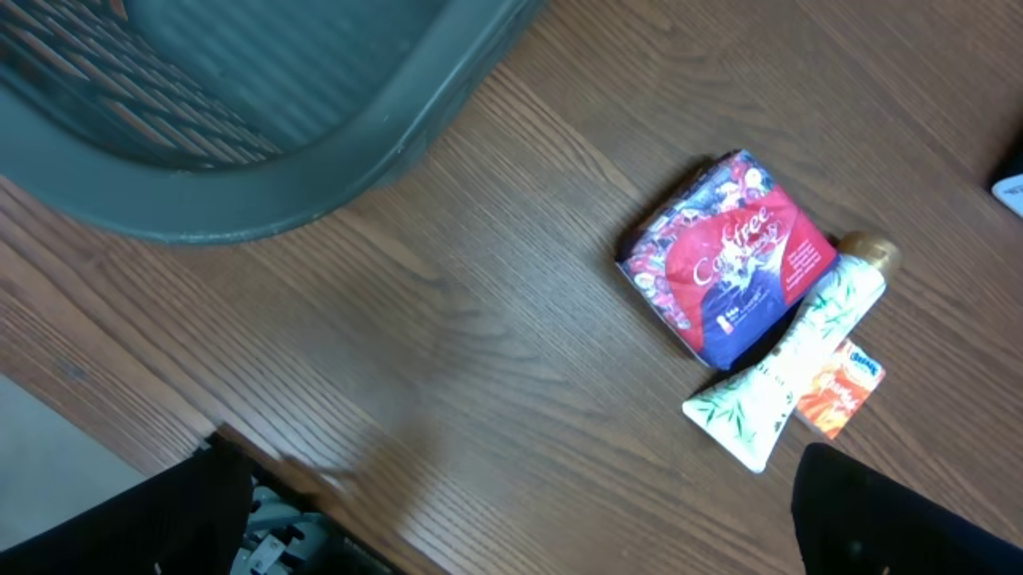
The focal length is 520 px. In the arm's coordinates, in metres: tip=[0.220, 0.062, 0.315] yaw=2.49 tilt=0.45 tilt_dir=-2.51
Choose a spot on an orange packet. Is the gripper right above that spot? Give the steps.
Orange packet: at (851, 376)
Where the gripper would land: (458, 319)
Offset right in the picture ≈ 0.321 m
Offset up in the picture ≈ -0.046 m
Picture right, in the arm's axes = (cos(yaw), sin(yaw)) = (cos(2.49), sin(2.49)) = (-0.795, 0.606)
Picture up, in the arm's axes = (-sin(yaw), cos(yaw)) = (-0.606, -0.795)
Move = offset right × picture right + offset up × picture up = 0.321 × (-0.795, 0.606) + (-0.046) × (-0.606, -0.795) = (-0.227, 0.231) m
Goal = tip + move = (0.220, 0.062) + (-0.227, 0.231) = (-0.007, 0.293) m
Distance to move = √((-0.227)² + 0.231²) = 0.324 m
Lined up (within 0.02 m)? 0.324 ≥ 0.02, so no
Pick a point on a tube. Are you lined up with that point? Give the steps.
Tube: at (740, 409)
Where the gripper would land: (458, 319)
Offset right in the picture ≈ 0.217 m
Offset up in the picture ≈ -0.068 m
Picture right, in the arm's axes = (cos(yaw), sin(yaw)) = (cos(2.49), sin(2.49)) = (-0.795, 0.606)
Picture up, in the arm's axes = (-sin(yaw), cos(yaw)) = (-0.606, -0.795)
Move = offset right × picture right + offset up × picture up = 0.217 × (-0.795, 0.606) + (-0.068) × (-0.606, -0.795) = (-0.131, 0.186) m
Goal = tip + move = (0.220, 0.062) + (-0.131, 0.186) = (0.089, 0.248) m
Distance to move = √((-0.131)² + 0.186²) = 0.228 m
Lined up (within 0.02 m)? 0.228 ≥ 0.02, so no
